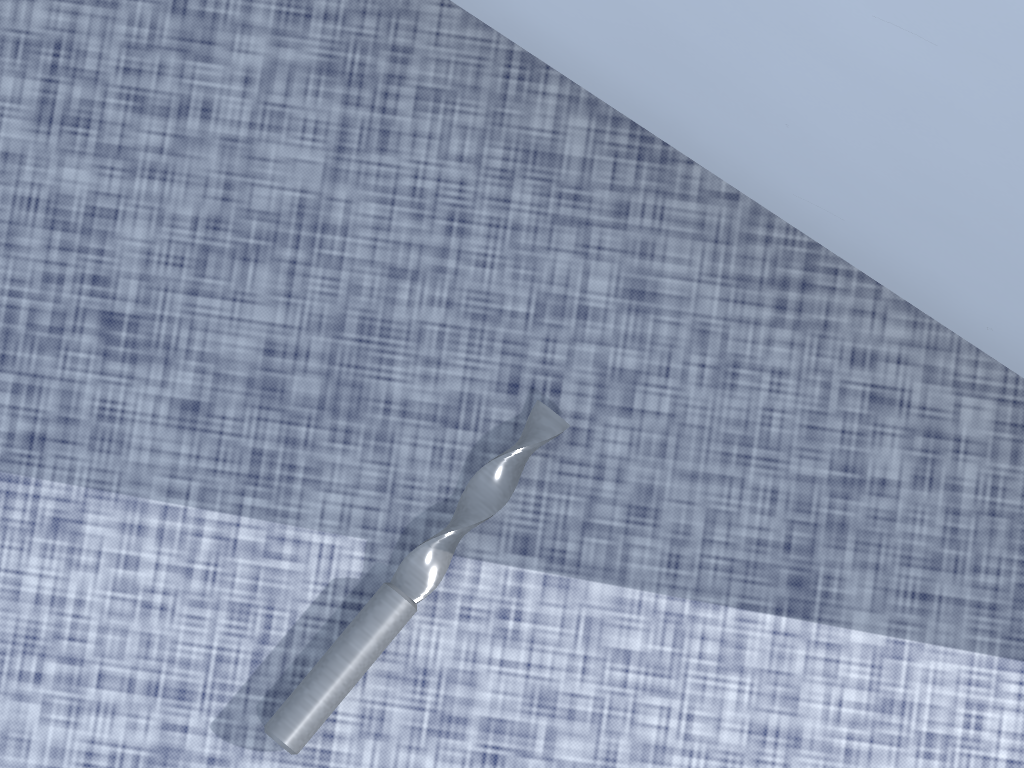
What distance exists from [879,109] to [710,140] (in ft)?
0.31

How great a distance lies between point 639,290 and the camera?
65.8 cm

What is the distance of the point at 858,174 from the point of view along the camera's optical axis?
0.59 meters

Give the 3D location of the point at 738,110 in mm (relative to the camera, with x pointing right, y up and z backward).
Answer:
(44, 54, -605)

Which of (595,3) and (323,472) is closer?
(595,3)

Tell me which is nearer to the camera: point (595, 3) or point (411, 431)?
point (595, 3)

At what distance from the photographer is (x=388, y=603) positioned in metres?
0.64

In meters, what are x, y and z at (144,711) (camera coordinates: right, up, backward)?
(-0.077, -0.068, -0.644)

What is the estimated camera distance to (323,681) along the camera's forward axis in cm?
63.6

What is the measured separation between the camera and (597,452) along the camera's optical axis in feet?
2.14

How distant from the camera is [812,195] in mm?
628

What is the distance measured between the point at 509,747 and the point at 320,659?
43mm

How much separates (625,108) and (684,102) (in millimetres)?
36

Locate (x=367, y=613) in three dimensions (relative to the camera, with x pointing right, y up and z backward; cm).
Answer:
(-3.0, -4.7, -63.9)

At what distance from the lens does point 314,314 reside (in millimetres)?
657

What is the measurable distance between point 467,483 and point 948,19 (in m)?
0.20

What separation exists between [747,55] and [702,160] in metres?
0.09

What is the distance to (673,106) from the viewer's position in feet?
2.07

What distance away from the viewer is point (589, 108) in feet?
2.18

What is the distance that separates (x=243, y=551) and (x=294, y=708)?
0.119ft
